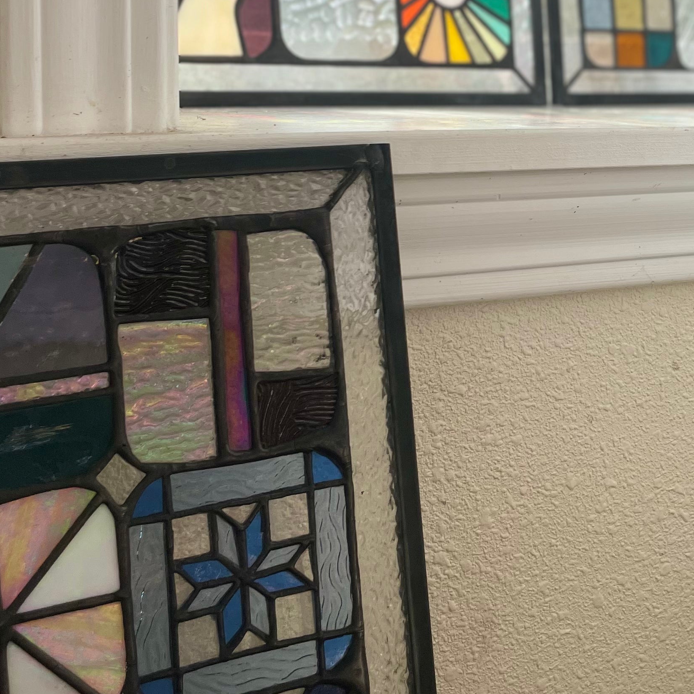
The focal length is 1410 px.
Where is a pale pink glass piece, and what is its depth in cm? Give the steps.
Position in the image: (32, 533)
Edges: (2, 599), (66, 488)
Size in the image = sqrt((66 - 2)**2 + (599 - 488)**2) = 128 px
Actual size ~ 5.4 cm
Depth = focal length * actual size / size in the image = 1410 * 5.4 / 128 = 59.5 cm
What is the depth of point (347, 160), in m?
0.680
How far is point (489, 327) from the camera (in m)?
0.780
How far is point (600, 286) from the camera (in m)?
0.810
